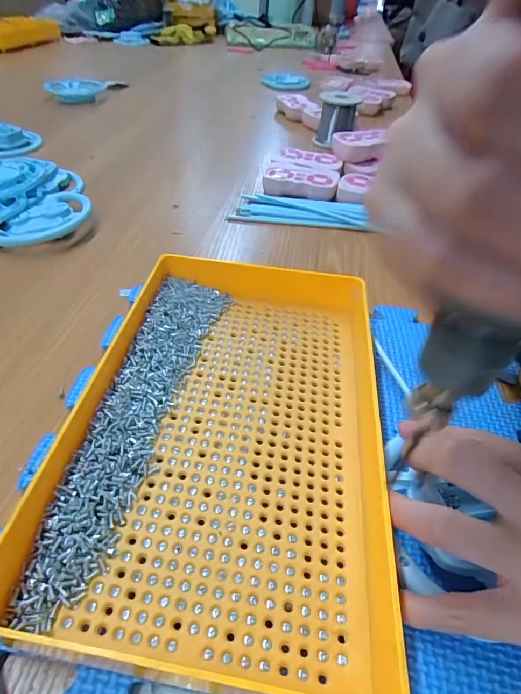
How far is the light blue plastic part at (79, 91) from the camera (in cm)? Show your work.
Edge pixels: (44, 90), (106, 87)
Physical size ≈ 11.3 cm
Size in pixels = √((106 − 44)² + (90 − 87)²) = 62 px
Focal length ≈ 420 px
Depth = focal length × physical size ÷ size in pixels = 420 × 11.3 ÷ 62 = 76.5 cm
